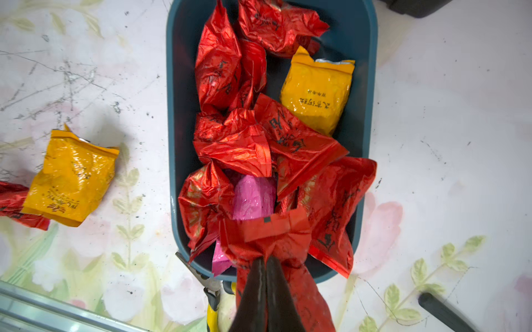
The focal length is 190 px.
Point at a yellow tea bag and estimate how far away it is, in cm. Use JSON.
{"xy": [314, 91], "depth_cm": 16.5}
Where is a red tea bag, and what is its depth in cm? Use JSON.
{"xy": [303, 150], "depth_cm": 13.5}
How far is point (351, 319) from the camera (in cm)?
24.1
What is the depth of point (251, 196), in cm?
18.1
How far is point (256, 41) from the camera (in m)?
0.164
